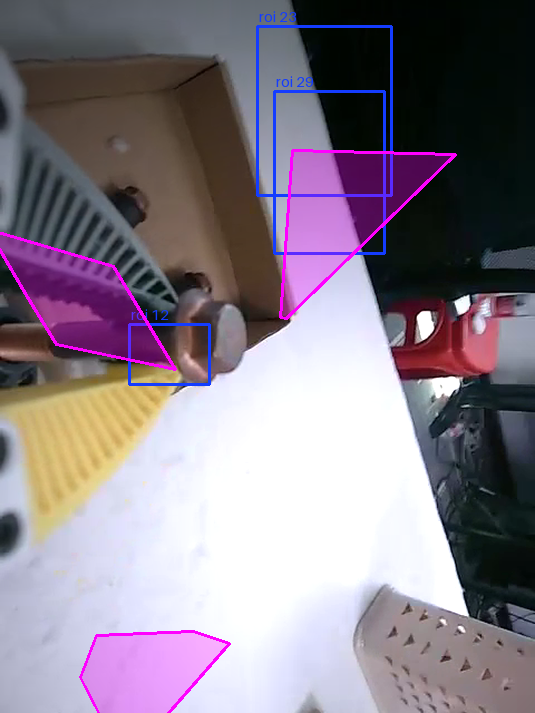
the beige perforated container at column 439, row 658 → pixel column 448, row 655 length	0.8 cm
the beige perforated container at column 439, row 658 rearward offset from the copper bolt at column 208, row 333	31.0 cm
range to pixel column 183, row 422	33.9 cm
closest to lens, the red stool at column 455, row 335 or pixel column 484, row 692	pixel column 484, row 692
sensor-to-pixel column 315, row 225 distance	41.4 cm
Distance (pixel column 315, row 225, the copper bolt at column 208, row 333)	31.8 cm
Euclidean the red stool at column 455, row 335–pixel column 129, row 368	116.7 cm
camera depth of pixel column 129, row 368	11.7 cm
